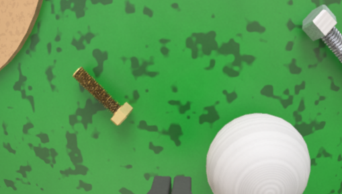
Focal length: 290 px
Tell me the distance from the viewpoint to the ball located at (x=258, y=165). It's roughly 8.6 cm from the lens.
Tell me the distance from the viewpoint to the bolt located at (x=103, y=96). It's roughly 11.6 cm from the lens.
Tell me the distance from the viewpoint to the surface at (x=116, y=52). It's roughly 11.8 cm from the lens.
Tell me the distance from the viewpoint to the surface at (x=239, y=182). It's roughly 8.8 cm from the lens.
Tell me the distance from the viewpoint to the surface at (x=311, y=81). It's roughly 11.4 cm from the lens.
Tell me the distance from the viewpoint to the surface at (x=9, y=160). It's roughly 13.7 cm from the lens.
